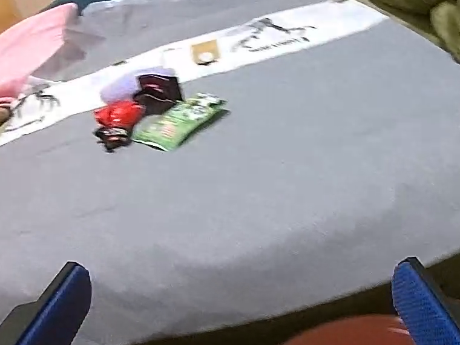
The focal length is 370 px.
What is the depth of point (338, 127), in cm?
42.4
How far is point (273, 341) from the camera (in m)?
0.339
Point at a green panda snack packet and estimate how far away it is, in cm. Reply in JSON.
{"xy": [167, 131], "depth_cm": 51.4}
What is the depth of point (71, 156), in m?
0.550
